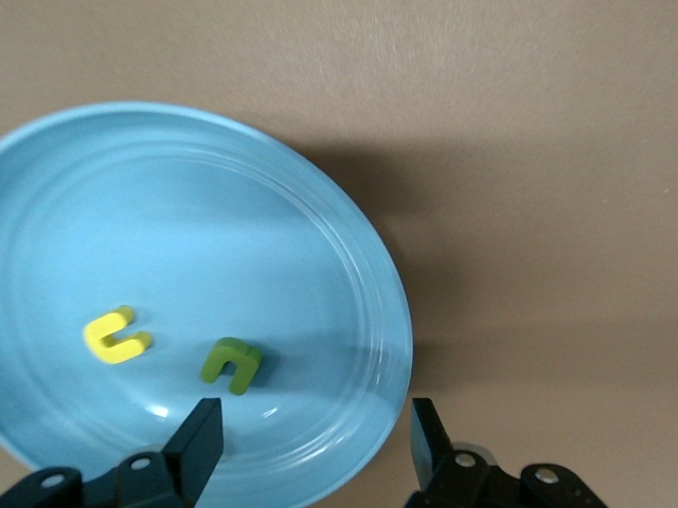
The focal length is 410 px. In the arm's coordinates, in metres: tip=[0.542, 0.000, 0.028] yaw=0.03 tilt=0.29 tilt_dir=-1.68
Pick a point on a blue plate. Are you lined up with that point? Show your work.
Blue plate: at (165, 211)
Where the gripper would land: (321, 371)
Gap right in the picture ~ -0.062 m
Gap up in the picture ~ 0.076 m
Picture right, in the arm's axes = (cos(yaw), sin(yaw)) = (cos(0.03), sin(0.03)) = (1.000, 0.030)
Picture up, in the arm's axes = (-sin(yaw), cos(yaw)) = (-0.030, 1.000)
Move = gap right * picture right + gap up * picture up = -0.062 * (1.000, 0.030) + 0.076 * (-0.030, 1.000) = (-0.064, 0.074) m
New position = tip + move = (0.542, 0.000) + (-0.064, 0.074) = (0.478, 0.074) m
Length of the move = sqrt((-0.064)**2 + 0.074**2) = 0.098 m
Lined up (within 0.02 m)? 0.098 >= 0.02, so no
